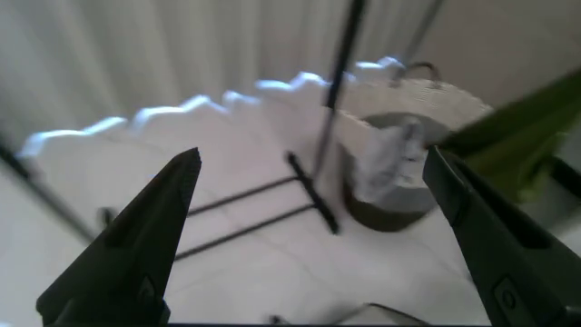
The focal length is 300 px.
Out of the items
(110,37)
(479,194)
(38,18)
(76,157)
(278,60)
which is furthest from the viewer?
(278,60)

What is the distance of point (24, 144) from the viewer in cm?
112.9

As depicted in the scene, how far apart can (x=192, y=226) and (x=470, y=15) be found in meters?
1.488

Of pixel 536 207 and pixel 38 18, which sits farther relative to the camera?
pixel 536 207

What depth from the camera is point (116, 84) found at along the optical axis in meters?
1.137

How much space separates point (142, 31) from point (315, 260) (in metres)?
1.037

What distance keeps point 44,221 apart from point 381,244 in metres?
1.174

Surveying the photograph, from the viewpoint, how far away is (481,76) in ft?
4.389

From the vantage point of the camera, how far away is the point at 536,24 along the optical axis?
113.2 centimetres

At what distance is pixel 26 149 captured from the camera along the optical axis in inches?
44.67

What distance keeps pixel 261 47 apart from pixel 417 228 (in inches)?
40.06

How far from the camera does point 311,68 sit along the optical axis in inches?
62.84

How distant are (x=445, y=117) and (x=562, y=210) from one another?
0.787 m

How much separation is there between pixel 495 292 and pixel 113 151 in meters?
1.346

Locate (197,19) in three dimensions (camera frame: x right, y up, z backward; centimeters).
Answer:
(-35.5, 55.9, -112.1)

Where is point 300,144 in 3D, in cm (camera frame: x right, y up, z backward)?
(5.1, 9.1, -134.2)

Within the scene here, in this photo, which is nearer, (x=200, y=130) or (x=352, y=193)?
(x=352, y=193)

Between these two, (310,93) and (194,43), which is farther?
(310,93)

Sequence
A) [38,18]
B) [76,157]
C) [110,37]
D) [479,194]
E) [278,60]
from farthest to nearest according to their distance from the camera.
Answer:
[278,60]
[76,157]
[110,37]
[38,18]
[479,194]

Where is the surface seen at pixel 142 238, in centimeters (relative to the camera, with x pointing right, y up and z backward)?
(-6.9, -3.4, -13.6)

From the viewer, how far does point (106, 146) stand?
1207 millimetres

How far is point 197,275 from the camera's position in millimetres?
933

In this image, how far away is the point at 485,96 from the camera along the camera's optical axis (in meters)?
1.343
